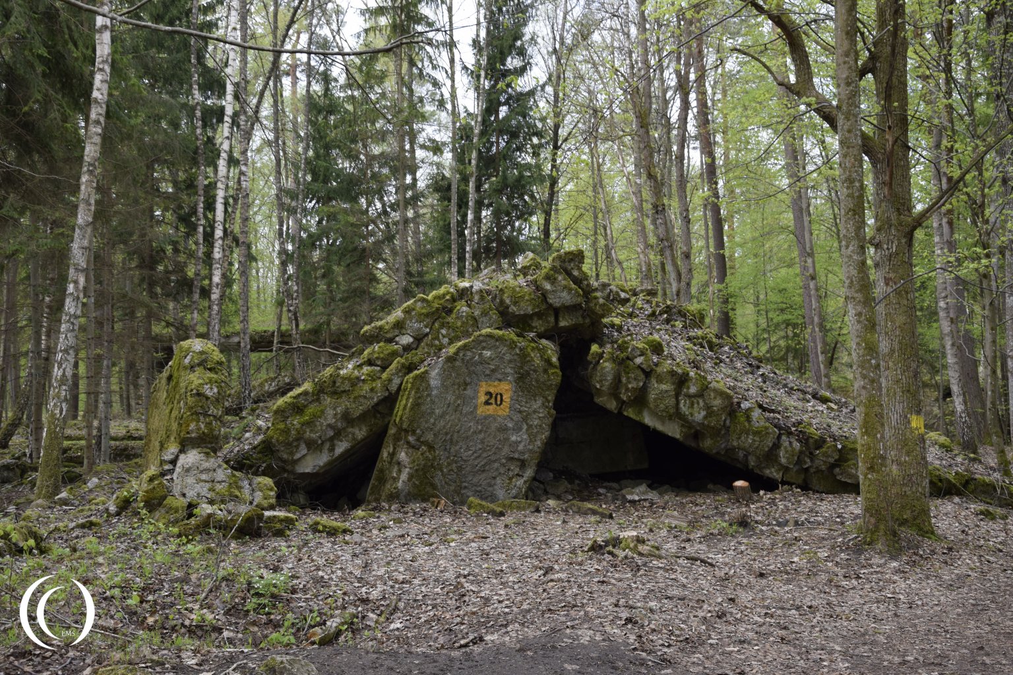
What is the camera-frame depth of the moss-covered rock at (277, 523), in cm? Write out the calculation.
Edges: (262, 523), (296, 523)
Physical span across the line of sight ≈ 35.9 cm
Apparent span = 296 − 262 = 34 px
Focal length ≈ 620 px
Distance from the camera = focal length × physical span ÷ apparent span = 620 × 35.9 ÷ 34 = 654.6 cm
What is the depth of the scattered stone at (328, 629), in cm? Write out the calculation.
Edges: (308, 642), (356, 613)
Physical span across the line of sight ≈ 37.2 cm
Apparent span = √((356 − 308)² + (642 − 613)²) = 56 px
Distance from the camera = focal length × physical span ÷ apparent span = 620 × 37.2 ÷ 56 = 411.9 cm
